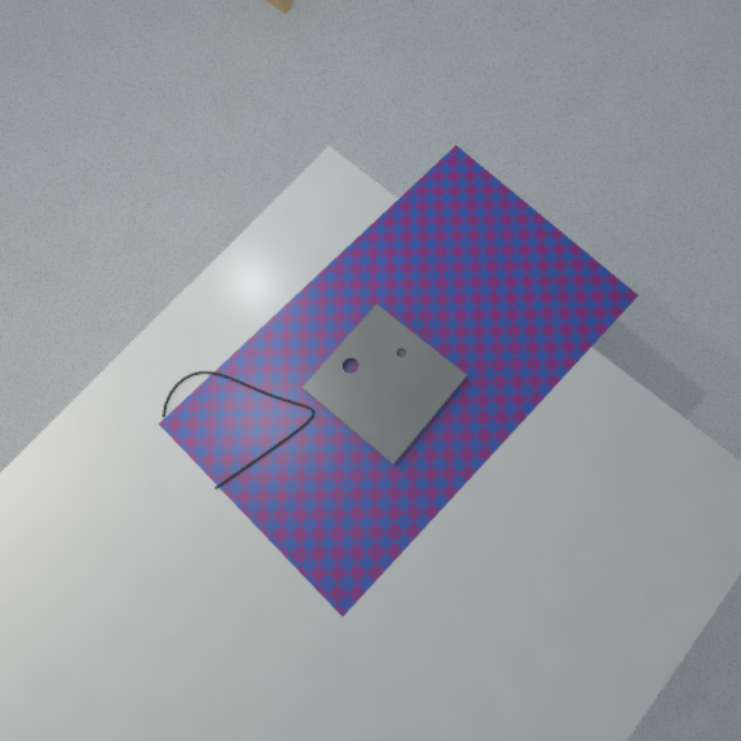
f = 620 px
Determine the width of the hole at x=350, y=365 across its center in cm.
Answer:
Around 2.6 cm.
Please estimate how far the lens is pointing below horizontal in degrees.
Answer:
Around 75 deg.
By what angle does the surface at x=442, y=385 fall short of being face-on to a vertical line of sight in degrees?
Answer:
Around 0 deg.
